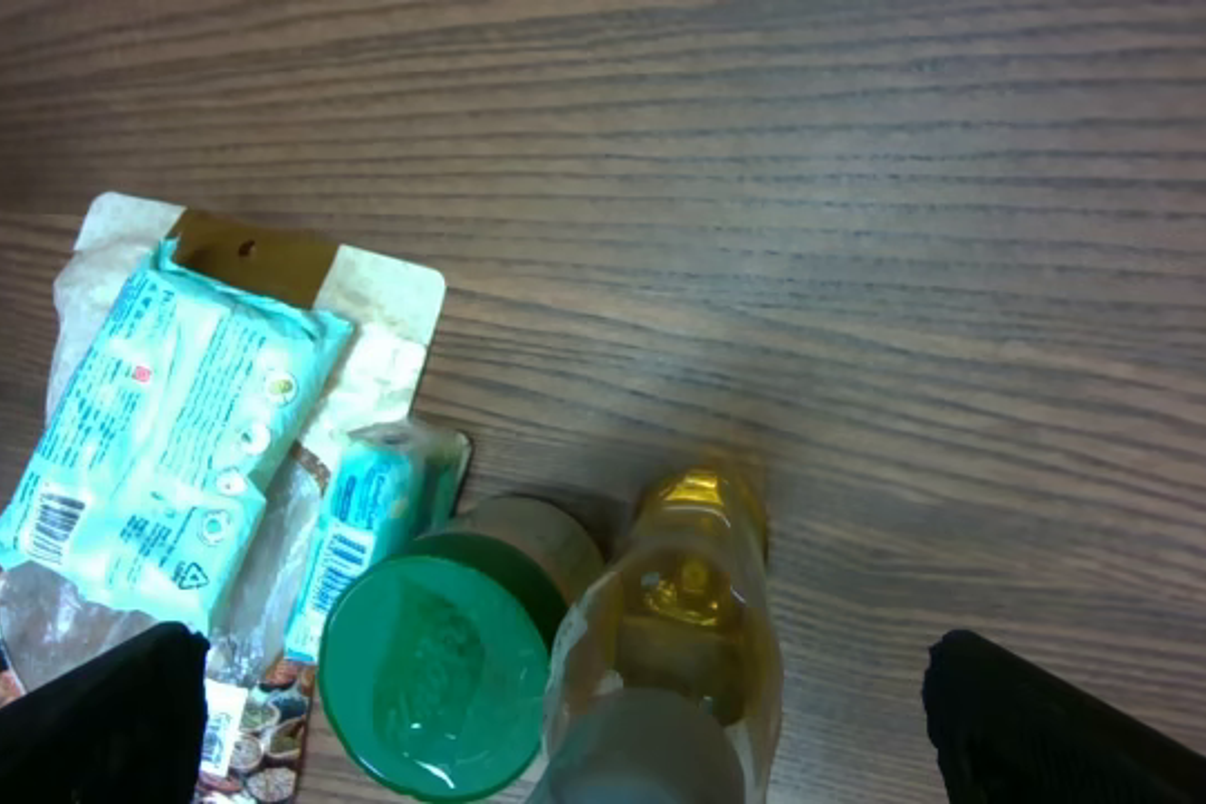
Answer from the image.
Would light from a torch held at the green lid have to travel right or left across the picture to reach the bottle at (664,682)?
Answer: right
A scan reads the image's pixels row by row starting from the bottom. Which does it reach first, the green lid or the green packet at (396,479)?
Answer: the green lid
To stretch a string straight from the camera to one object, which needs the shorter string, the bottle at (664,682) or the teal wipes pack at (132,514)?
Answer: the bottle
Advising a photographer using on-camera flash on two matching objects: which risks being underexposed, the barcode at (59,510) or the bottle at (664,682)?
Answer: the barcode
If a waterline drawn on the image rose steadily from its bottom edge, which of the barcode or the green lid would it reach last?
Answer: the barcode
